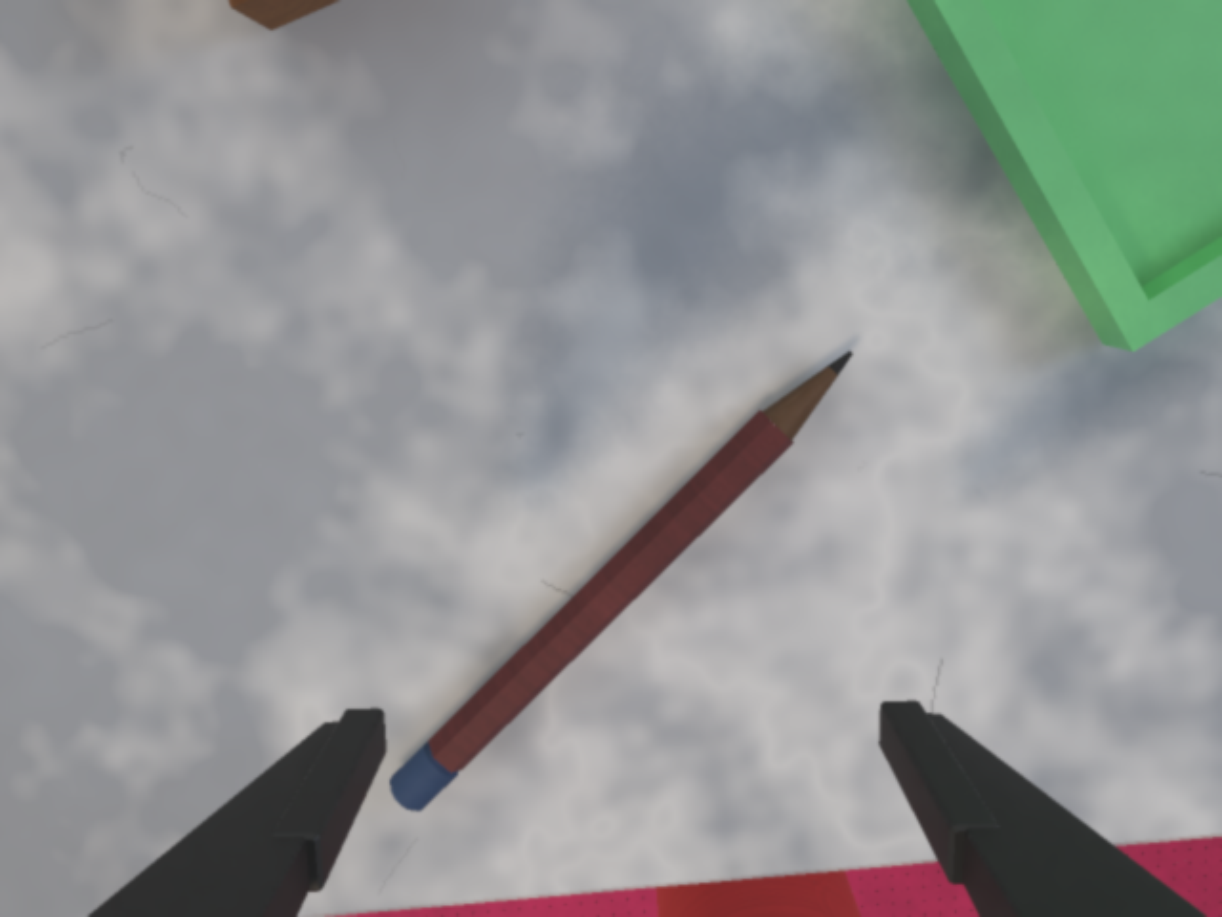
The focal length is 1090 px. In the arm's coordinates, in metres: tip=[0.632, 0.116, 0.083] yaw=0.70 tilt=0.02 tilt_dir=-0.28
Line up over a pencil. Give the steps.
Pencil: pixel (610, 593)
Going straight down, the gripper lands at: (626, 606)
Error right in the picture ≈ -0.003 m
Error up in the picture ≈ 0.005 m
Picture right, in the arm's axes = (cos(yaw), sin(yaw)) = (cos(0.70), sin(0.70)) = (0.765, 0.644)
Picture up, in the arm's axes = (-sin(yaw), cos(yaw)) = (-0.644, 0.765)
Move = error right × picture right + error up × picture up = -0.003 × (0.765, 0.644) + 0.005 × (-0.644, 0.765) = (-0.006, 0.002) m
New position = tip + move = (0.632, 0.116) + (-0.006, 0.002) = (0.626, 0.118) m
Distance to move = √((-0.006)² + 0.002²) = 0.006 m
Lined up already (within 0.02 m)? 0.006 < 0.02, so yes
